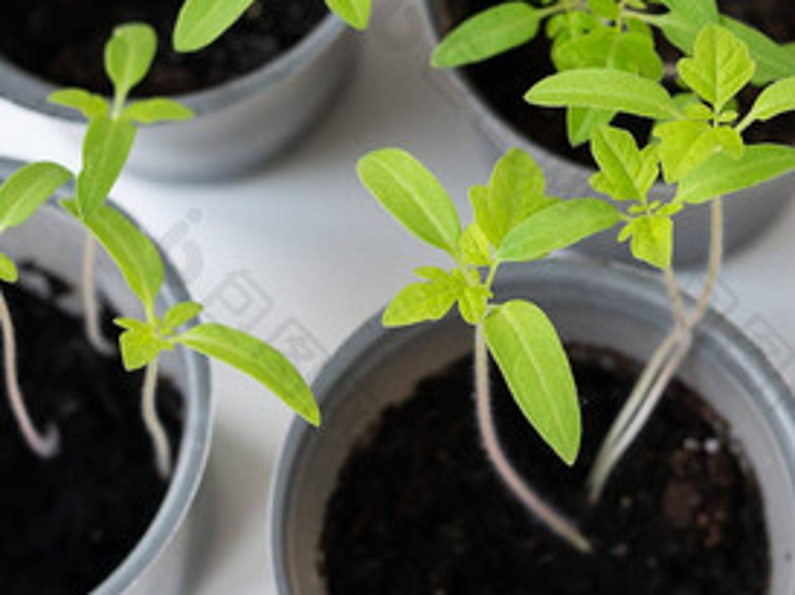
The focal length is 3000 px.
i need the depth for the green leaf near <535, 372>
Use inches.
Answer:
Approx. 16.2 in
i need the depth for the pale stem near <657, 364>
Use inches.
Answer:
Approx. 18.6 in
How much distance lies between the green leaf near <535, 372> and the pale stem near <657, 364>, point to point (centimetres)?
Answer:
Approx. 6.4 cm
